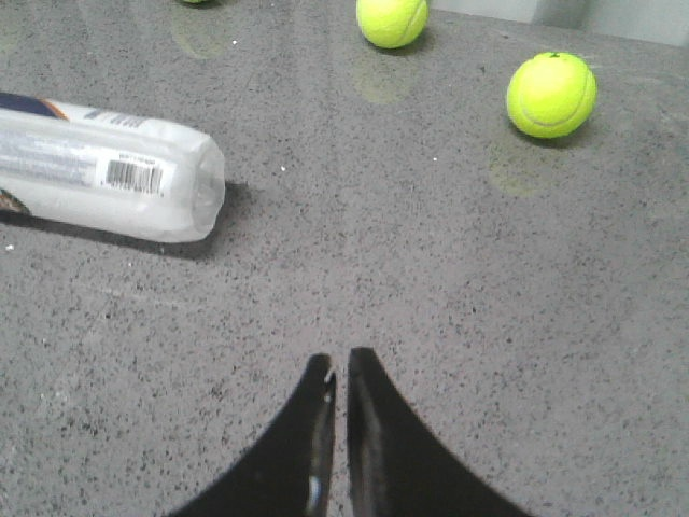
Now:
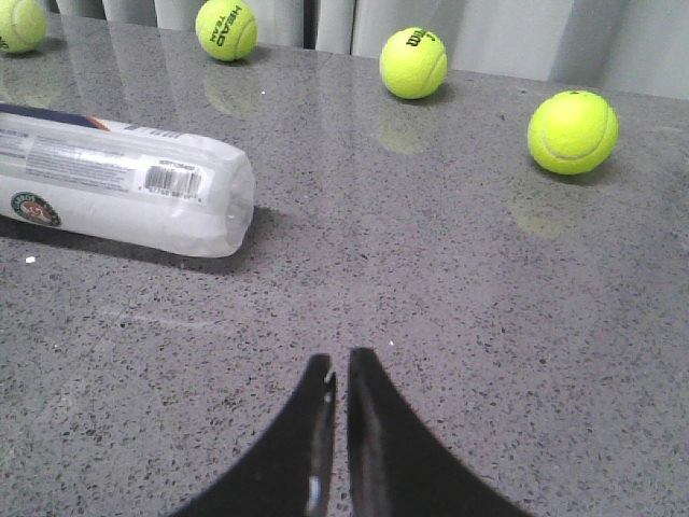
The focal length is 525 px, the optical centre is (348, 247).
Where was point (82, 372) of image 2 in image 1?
[73, 366]
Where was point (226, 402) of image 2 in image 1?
[213, 392]
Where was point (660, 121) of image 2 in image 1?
[641, 71]
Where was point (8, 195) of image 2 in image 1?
out of view
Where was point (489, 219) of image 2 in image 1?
[465, 189]
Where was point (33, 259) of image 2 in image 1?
[12, 246]
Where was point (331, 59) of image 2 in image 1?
out of view
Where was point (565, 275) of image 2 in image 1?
[536, 249]
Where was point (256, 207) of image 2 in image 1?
[232, 183]
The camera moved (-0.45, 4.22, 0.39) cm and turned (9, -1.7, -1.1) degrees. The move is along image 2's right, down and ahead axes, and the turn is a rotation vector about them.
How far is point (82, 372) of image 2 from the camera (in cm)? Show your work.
Match in image 1: (73, 366)
Lens distortion: small
With the camera's turn undone = (73, 366) rotated by (-9, 1.7, 1.1) degrees = (77, 449)
Shift in y = 449 - 372 = 77 px
Pixels from centre = 449 - 247 = 202 px
Depth = (focal length * move down - pixels from centre * move ahead) / shift = (525 * 4.22 - 202 * 0.39) / 77 = (2215.5 - 78.78) / 77 = 2136.72 / 77 = 27.7 cm
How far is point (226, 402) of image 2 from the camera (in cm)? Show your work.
Match in image 1: (213, 392)
Lens distortion: small
With the camera's turn undone = (213, 392) rotated by (-9, 1.7, 1.1) degrees = (218, 481)
Shift in y = 481 - 402 = 79 px
Pixels from centre = 481 - 247 = 234 px
Depth = (focal length * move down - pixels from centre * move ahead) / shift = (525 * 4.22 - 234 * 0.39) / 79 = (2215.5 - 91.26) / 79 = 2124.24 / 79 = 26.9 cm
